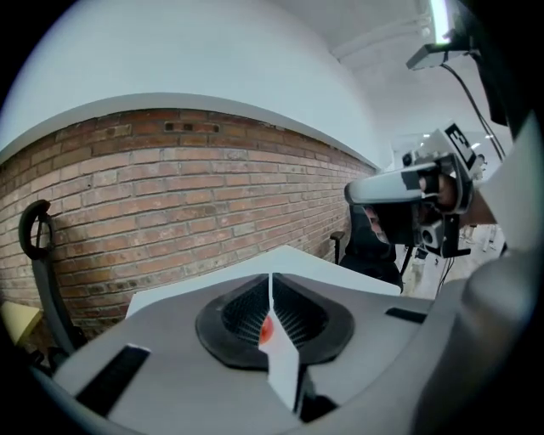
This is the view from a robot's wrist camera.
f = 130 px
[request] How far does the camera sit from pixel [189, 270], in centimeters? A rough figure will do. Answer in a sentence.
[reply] From the lens, pixel [189, 270] is about 44 centimeters away.
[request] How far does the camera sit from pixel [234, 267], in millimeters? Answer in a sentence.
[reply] Looking through the camera, pixel [234, 267] is about 538 millimeters away.
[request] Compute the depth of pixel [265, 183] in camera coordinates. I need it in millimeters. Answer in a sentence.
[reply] From where the picture was taken, pixel [265, 183] is about 624 millimeters away.
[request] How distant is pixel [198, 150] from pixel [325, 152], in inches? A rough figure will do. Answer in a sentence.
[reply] The actual distance between pixel [325, 152] and pixel [198, 150] is close to 36 inches.
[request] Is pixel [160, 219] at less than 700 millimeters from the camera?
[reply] Yep
